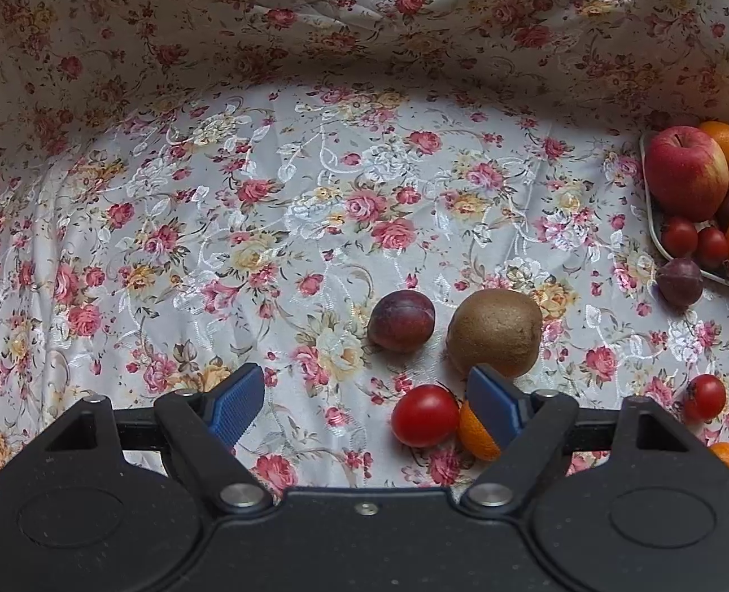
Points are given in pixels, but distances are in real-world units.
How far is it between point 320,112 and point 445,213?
0.136 meters

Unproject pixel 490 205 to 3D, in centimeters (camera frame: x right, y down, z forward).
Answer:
(9.0, -6.4, 28.7)

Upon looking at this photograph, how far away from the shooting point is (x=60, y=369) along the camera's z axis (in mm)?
227

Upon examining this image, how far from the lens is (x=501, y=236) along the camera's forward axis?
277mm

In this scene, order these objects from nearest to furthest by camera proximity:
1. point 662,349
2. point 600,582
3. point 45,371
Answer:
point 600,582
point 45,371
point 662,349

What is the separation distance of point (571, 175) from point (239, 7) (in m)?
0.304

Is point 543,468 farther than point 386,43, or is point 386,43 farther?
point 386,43

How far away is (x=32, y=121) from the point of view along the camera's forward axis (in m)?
0.307

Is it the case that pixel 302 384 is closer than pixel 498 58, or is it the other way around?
pixel 302 384

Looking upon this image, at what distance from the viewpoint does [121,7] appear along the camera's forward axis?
0.265 m

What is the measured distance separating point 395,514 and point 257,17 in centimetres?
35.6

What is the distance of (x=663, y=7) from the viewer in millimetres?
214

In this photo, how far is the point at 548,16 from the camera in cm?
25.3

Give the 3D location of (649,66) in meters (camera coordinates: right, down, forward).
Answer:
(0.243, -0.190, 0.256)

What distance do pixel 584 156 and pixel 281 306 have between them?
0.876 ft

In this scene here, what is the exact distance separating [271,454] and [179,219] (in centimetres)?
17.6

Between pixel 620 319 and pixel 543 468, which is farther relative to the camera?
pixel 620 319

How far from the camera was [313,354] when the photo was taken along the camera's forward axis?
248 millimetres

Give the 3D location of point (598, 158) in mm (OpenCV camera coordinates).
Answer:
(196, -112, 299)

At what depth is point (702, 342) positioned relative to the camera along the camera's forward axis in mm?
245

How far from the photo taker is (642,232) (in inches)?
11.09

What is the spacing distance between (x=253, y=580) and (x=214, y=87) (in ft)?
1.294

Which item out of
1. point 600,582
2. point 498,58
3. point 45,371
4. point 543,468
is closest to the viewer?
point 600,582
